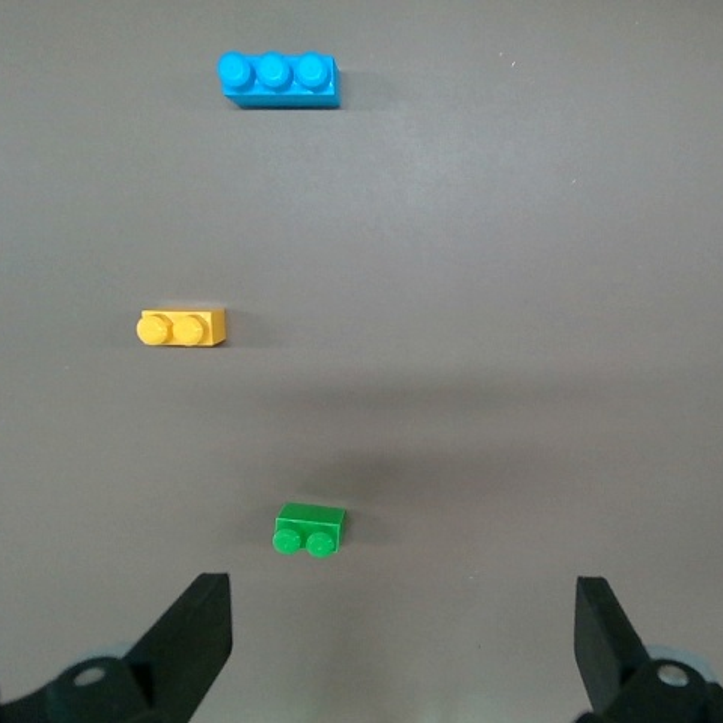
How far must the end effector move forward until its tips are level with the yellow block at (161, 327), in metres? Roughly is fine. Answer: 0.36 metres.
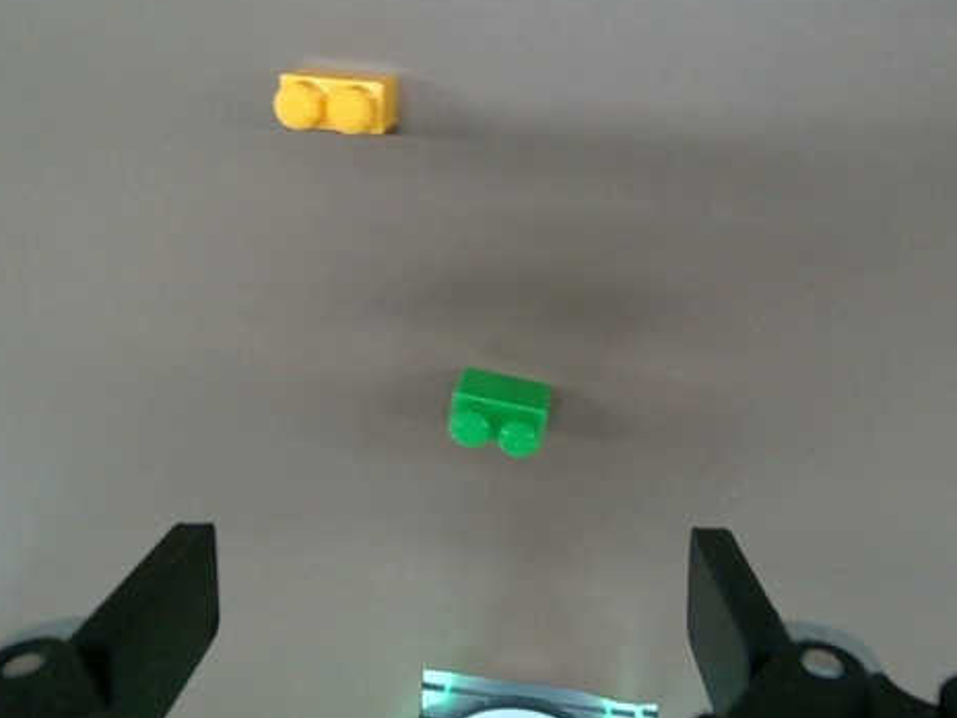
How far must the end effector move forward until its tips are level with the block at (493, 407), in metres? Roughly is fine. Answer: 0.35 metres.
